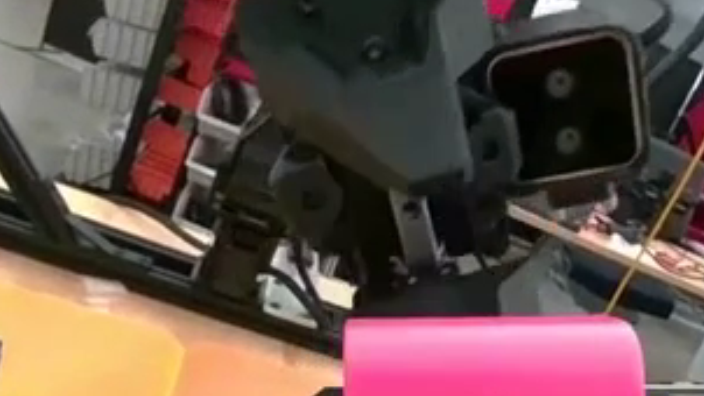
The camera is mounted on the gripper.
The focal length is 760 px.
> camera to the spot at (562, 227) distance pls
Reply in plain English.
Close to 218.2 cm.
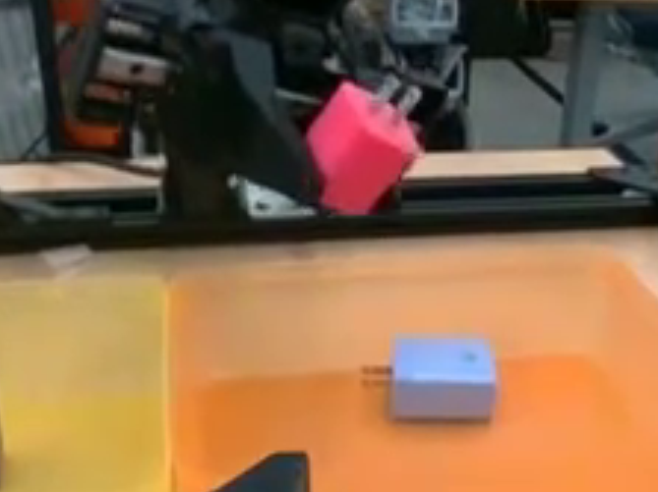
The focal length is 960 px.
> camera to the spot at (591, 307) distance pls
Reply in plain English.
Close to 55.8 cm.
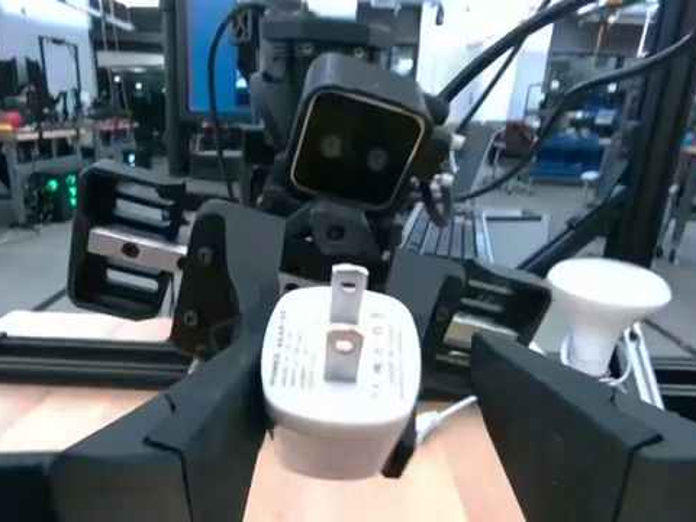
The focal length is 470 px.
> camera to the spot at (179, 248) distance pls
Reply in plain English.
Close to 17.2 cm.
